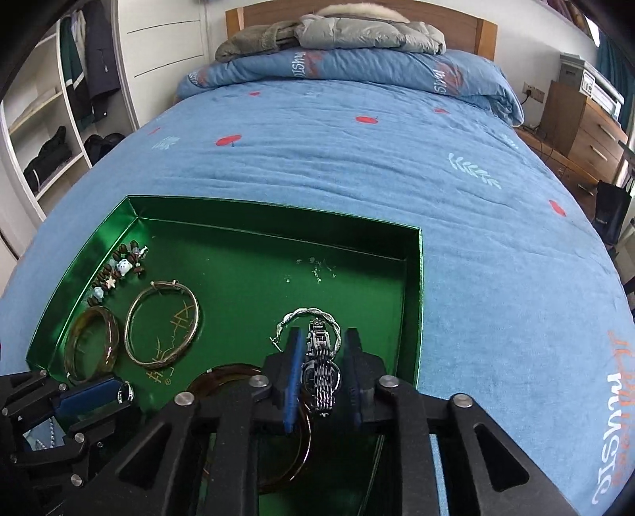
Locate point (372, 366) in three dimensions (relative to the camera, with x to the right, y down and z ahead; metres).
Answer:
(0.019, 0.037, 0.087)

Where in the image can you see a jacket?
(349, 31)

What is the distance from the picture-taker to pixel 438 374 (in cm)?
12.8

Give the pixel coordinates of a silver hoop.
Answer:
(313, 317)

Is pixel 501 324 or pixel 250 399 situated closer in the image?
pixel 250 399

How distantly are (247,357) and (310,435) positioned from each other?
0.198ft

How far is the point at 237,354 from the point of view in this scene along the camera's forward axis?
137 millimetres

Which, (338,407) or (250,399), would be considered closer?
(250,399)

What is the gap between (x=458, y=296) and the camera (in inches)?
6.42

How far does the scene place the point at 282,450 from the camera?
101 millimetres

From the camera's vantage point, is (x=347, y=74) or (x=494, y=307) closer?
(x=494, y=307)

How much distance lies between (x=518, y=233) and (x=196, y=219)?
34.0cm

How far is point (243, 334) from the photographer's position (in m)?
0.14

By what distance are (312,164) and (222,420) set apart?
279mm

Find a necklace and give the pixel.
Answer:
(38, 442)

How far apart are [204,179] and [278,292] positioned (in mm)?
200

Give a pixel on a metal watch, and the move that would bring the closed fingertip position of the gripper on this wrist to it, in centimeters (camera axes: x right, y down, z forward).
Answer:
(320,373), offset (-0.3, 1.8, -0.7)

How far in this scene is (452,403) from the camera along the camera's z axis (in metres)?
0.07

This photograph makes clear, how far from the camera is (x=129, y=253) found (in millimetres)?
179

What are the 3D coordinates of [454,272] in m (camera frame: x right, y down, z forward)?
(0.105, 0.002, 0.177)

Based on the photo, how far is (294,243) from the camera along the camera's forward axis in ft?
0.62
